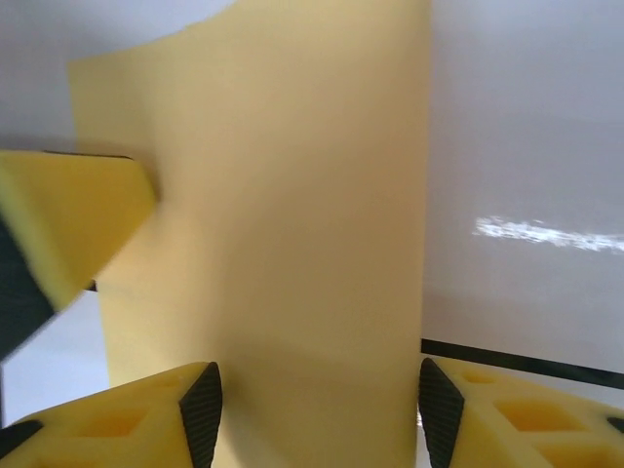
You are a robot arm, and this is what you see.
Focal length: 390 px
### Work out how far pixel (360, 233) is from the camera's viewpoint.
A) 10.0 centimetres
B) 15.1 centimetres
A) 10.0 centimetres

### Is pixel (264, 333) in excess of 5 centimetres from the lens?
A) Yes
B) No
A) Yes

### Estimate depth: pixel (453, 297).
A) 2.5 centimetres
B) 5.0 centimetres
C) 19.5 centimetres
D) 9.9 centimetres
D) 9.9 centimetres

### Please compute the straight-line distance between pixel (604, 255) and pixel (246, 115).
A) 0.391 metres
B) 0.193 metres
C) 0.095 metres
C) 0.095 metres

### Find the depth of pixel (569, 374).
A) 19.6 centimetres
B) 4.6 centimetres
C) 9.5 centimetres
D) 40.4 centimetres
C) 9.5 centimetres

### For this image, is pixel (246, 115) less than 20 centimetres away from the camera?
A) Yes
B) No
A) Yes

